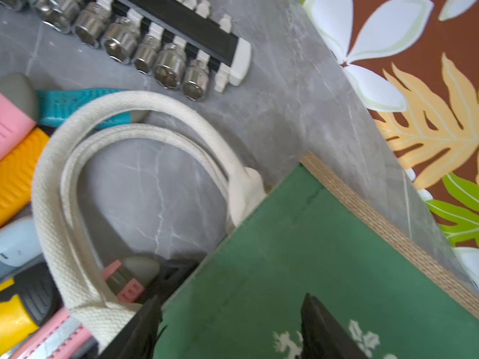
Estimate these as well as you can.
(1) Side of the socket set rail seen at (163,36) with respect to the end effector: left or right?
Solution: Left.
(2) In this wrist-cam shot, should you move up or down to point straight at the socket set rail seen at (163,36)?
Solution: Up.
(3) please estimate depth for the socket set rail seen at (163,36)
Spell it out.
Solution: Eight inches.
